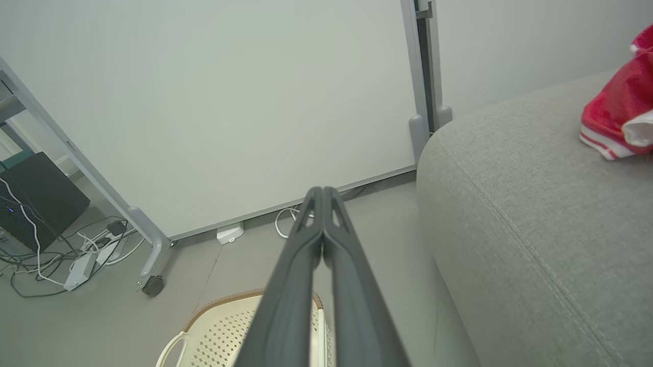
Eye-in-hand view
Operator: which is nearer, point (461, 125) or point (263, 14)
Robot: point (461, 125)
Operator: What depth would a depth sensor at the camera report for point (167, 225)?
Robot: 34.6 inches
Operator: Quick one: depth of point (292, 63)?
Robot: 23.9 inches
